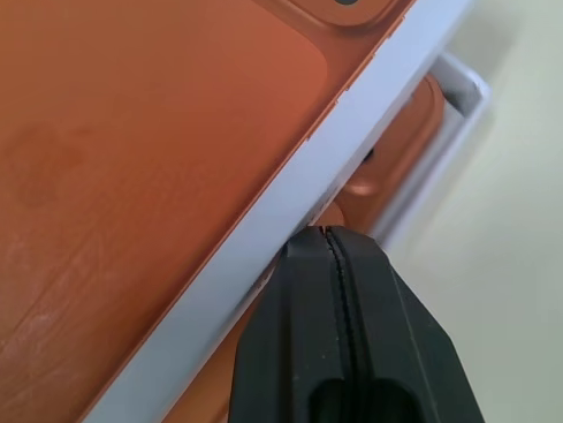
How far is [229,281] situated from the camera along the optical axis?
0.082 metres

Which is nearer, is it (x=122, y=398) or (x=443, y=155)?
(x=122, y=398)

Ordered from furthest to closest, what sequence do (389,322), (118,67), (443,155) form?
1. (443,155)
2. (118,67)
3. (389,322)

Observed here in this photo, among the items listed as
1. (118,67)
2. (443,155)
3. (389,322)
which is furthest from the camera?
(443,155)

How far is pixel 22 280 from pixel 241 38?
0.063 m

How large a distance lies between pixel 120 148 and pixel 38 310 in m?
0.033

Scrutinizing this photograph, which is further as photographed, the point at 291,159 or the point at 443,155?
the point at 443,155

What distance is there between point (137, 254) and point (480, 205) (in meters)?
0.111

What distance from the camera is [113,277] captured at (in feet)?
0.271

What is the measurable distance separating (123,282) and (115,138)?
0.090 ft

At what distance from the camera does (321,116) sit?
91mm

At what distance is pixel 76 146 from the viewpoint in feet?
0.285

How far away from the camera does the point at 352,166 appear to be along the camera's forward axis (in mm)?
94

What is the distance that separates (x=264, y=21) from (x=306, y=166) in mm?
33

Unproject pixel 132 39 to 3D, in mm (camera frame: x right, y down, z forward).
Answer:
(-30, -35, 92)

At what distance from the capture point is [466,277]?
14.1cm

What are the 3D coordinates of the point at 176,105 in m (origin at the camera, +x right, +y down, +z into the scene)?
(-0.021, -0.021, 0.089)

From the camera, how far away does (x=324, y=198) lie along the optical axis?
91 millimetres

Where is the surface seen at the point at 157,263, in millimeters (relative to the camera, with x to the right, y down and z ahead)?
(-23, 10, 84)

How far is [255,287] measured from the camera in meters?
0.084

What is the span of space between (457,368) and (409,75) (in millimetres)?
58

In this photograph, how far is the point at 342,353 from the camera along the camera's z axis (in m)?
0.063
